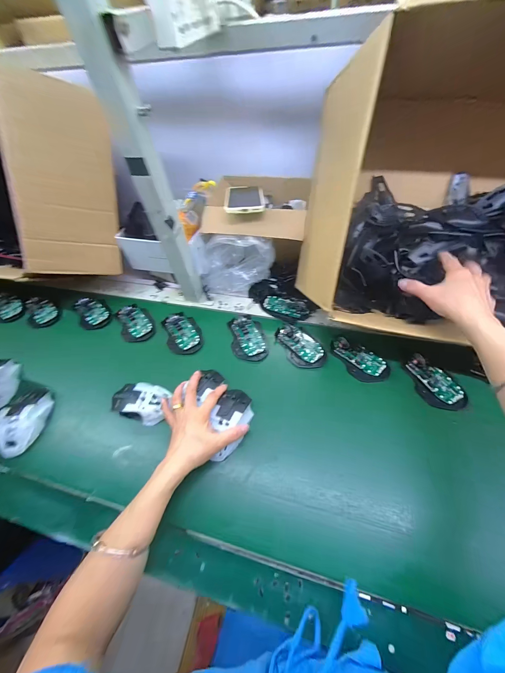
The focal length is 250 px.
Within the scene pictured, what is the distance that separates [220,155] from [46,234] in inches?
17.27

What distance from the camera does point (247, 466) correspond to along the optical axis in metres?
0.398

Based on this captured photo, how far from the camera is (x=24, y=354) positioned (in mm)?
532

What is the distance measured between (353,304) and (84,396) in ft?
1.796

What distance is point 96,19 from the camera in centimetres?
26.9

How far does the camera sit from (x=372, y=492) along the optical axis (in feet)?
1.304

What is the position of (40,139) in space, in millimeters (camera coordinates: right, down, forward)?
(-404, -376, 485)

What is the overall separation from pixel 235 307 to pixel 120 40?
1.386ft

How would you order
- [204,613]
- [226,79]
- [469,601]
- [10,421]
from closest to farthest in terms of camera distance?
[469,601] → [10,421] → [226,79] → [204,613]

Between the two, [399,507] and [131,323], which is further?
[131,323]

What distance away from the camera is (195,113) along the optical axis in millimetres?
557

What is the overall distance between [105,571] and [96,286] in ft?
1.957

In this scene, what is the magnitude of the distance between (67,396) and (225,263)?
42.2 cm

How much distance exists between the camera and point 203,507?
36.4 cm

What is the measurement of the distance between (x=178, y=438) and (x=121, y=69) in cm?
48.2

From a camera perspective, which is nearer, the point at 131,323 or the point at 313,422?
the point at 313,422

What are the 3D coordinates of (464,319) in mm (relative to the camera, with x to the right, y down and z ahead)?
(273, -22, 329)

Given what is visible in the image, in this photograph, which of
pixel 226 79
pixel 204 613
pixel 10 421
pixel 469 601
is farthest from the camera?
pixel 204 613

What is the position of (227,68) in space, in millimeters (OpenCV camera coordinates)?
(-53, -563, 535)

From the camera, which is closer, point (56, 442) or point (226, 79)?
point (56, 442)

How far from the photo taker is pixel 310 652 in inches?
10.31

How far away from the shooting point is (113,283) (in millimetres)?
685

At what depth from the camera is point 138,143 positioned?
1.171 feet
